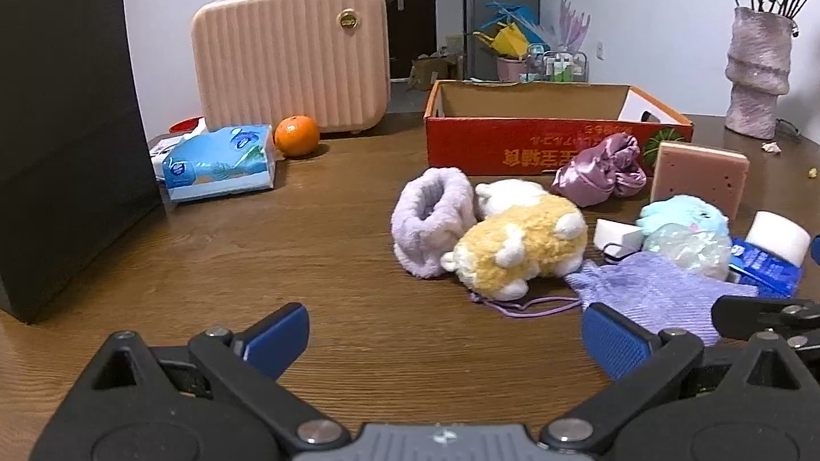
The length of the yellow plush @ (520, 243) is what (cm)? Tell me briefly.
The estimate for the length of the yellow plush @ (520, 243) is 10.0 cm.

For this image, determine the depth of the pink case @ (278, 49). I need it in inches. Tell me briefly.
In camera coordinates, the pink case @ (278, 49) has a depth of 22.4 in.

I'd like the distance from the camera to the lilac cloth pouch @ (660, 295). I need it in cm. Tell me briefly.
In this image, the depth of the lilac cloth pouch @ (660, 295) is roughly 22.7 cm.

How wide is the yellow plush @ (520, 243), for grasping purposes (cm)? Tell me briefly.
To grasp the yellow plush @ (520, 243), the gripper must open about 5.2 cm.

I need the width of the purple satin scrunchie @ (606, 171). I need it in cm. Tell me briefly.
The breadth of the purple satin scrunchie @ (606, 171) is about 5.5 cm.

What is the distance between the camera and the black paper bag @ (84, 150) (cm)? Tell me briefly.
The range from the camera to the black paper bag @ (84, 150) is 31.9 cm.

